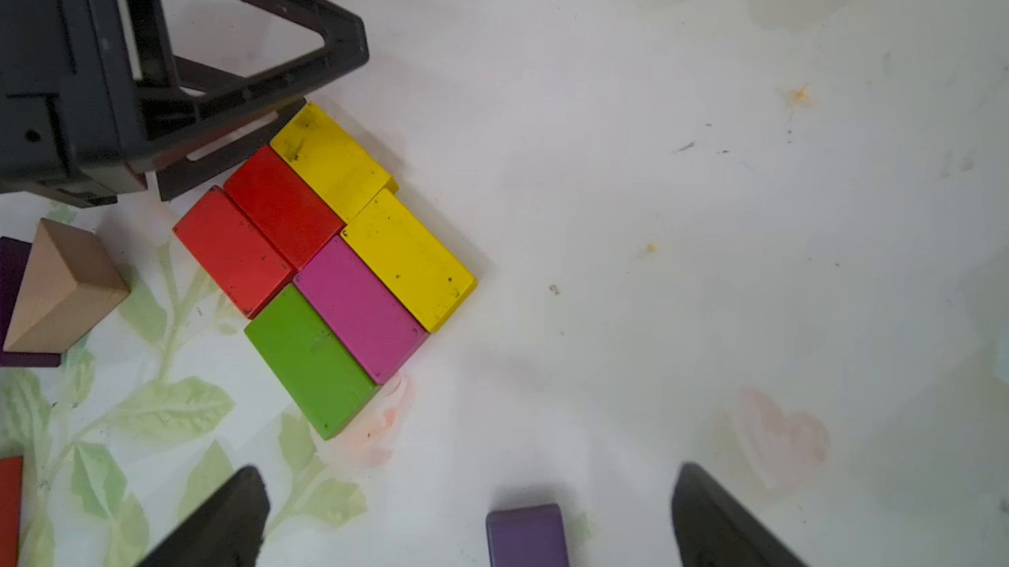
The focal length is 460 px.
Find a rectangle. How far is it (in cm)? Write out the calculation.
Position in the image: (318, 371)
Opposite edges: (264, 308), (353, 417)
Size in the image = sqrt((353 - 264)^2 + (417 - 308)^2) = 141 px
Actual size: about 6.1 cm
Distance from the camera = focal length * actual size / size in the image = 460 * 6.1 / 141 = 19.9 cm
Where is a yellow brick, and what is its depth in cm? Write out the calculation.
Position in the image: (431, 283)
Opposite edges: (360, 212), (455, 308)
Size in the image = sqrt((455 - 360)^2 + (308 - 212)^2) = 135 px
Actual size: about 6.1 cm
Distance from the camera = focal length * actual size / size in the image = 460 * 6.1 / 135 = 20.8 cm
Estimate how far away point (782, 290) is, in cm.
20.0
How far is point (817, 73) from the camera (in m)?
0.22
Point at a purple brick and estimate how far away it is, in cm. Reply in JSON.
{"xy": [526, 532], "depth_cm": 17.5}
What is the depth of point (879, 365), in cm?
18.9
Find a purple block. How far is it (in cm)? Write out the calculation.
Position in the image: (377, 328)
Opposite edges: (312, 258), (404, 361)
Size in the image = sqrt((404 - 312)^2 + (361 - 258)^2) = 138 px
Actual size: about 6.1 cm
Distance from the camera = focal length * actual size / size in the image = 460 * 6.1 / 138 = 20.3 cm
